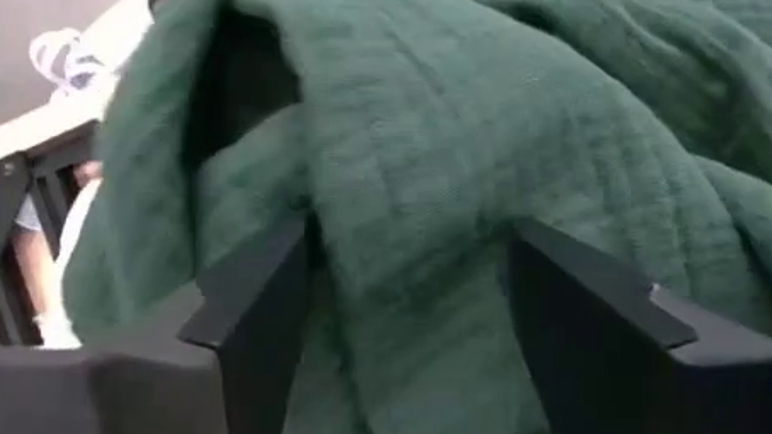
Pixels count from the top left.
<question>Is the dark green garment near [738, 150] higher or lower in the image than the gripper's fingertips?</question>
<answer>Higher</answer>
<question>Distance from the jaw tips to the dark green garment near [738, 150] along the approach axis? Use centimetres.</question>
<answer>2 centimetres</answer>
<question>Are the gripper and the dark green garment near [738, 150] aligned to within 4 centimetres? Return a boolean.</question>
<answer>False</answer>
